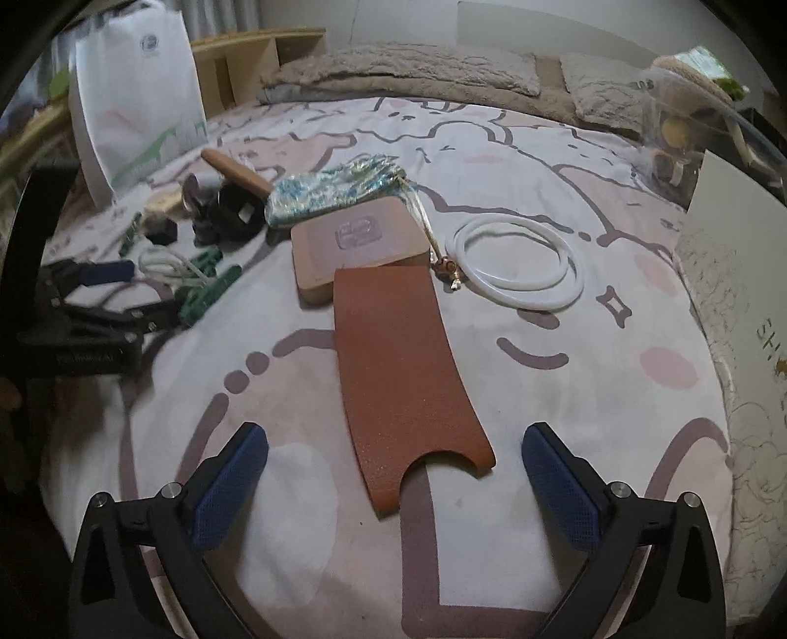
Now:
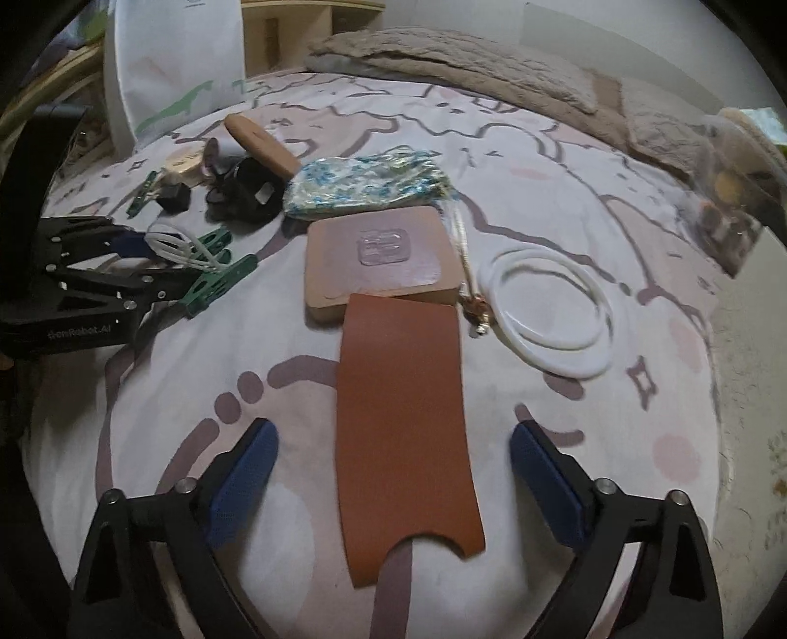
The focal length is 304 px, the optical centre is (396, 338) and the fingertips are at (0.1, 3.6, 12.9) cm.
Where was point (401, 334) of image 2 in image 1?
[384, 296]
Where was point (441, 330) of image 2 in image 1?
[418, 287]
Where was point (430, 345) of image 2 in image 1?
[410, 297]
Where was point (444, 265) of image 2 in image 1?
[412, 237]
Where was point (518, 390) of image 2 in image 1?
[496, 327]
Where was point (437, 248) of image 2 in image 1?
[404, 226]
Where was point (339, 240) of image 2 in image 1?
[318, 235]
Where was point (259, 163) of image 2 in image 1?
[238, 186]
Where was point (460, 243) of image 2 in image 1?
[423, 219]
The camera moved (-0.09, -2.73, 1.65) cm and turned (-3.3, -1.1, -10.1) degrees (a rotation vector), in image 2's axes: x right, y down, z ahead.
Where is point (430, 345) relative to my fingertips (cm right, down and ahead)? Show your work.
Match in image 1: (410, 297)
Lens distortion: small
Without the rotation = (410, 297) rotated by (3.3, 1.1, 10.1) degrees = (425, 283)
Parallax in y = 283 - 345 = -62 px
Pixels from centre = 283 - 338 = -55 px
Depth = (focal length * move down - pixels from centre * move ahead) / parallax = (304 * (-2.73) - (-55) * 1.65) / (-62) = (-829.92 - (-90.75)) / (-62) = -739.17 / (-62) = 11.9 cm
Right of the camera = (x - centre x) * depth / focal length = (430 - 396) * 11.9 / 304 = 1.3 cm
Down from the camera = (y - centre y) * depth / focal length = (345 - 338) * 11.9 / 304 = 0.3 cm
From the fingertips = (right, down, depth) - fingertips = (1.3, 0.3, 11.9) - (0.1, 3.6, 12.9) = (1.2, -3.3, -1.0) cm
Would closing now pinch that exact spot? no
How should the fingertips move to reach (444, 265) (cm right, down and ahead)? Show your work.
Match in image 1: (412, 237)
Lens distortion: small
Without the rotation = (412, 237) rotated by (3.3, 1.1, 10.1) degrees = (438, 222)
Parallax in y = 222 - 265 = -43 px
Pixels from centre = 222 - 338 = -116 px
Depth = (focal length * move down - pixels from centre * move ahead) / parallax = (304 * (-2.73) - (-116) * 1.65) / (-43) = (-829.92 - (-191.4)) / (-43) = -638.52 / (-43) = 14.8 cm
Right of the camera = (x - centre x) * depth / focal length = (444 - 396) * 14.8 / 304 = 2.3 cm
Down from the camera = (y - centre y) * depth / focal length = (265 - 338) * 14.8 / 304 = -3.6 cm
From the fingertips = (right, down, depth) - fingertips = (2.3, -3.6, 14.8) - (0.1, 3.6, 12.9) = (2.2, -7.2, 1.9) cm
Would closing now pinch that exact spot? no
